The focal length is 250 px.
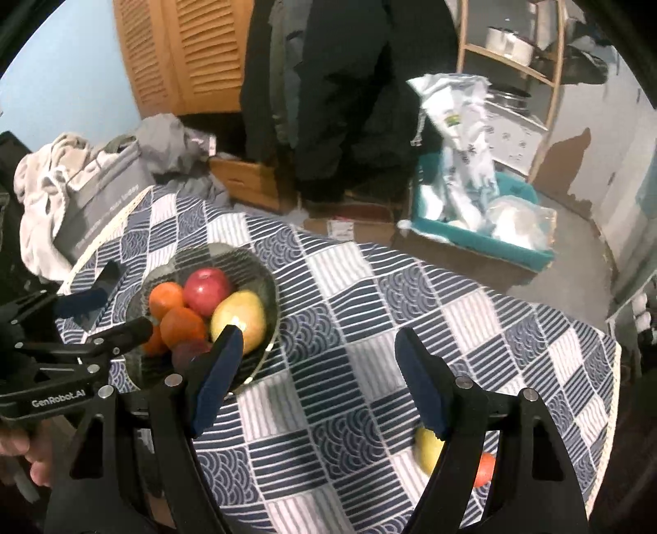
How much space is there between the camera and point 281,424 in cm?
23.1

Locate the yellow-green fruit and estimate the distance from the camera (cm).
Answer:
[427,448], 18.5 cm

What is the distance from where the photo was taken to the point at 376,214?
75.0 cm

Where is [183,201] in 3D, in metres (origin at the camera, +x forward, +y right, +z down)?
(0.476, -0.287, -0.138)

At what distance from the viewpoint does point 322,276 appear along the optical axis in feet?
1.152

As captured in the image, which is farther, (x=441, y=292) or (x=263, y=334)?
(x=441, y=292)

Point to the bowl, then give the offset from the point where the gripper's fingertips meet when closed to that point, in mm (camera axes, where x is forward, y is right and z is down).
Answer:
(269, 288), offset (196, -64, -8)

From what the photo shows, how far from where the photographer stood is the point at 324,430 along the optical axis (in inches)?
9.17

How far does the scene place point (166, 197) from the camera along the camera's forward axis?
1.602ft

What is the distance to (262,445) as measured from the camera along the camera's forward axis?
0.715ft

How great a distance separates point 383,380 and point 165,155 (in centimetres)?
87.3

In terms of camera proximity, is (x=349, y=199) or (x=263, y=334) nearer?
(x=263, y=334)

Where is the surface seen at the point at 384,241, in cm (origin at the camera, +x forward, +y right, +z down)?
(73.7, 19.8, -7.2)

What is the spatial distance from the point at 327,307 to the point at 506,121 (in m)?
0.664

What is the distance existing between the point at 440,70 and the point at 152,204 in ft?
2.484

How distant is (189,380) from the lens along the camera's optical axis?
0.074 metres

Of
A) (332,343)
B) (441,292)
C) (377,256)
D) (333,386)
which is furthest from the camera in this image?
(377,256)

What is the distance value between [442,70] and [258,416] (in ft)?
2.501

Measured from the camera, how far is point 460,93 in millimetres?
381
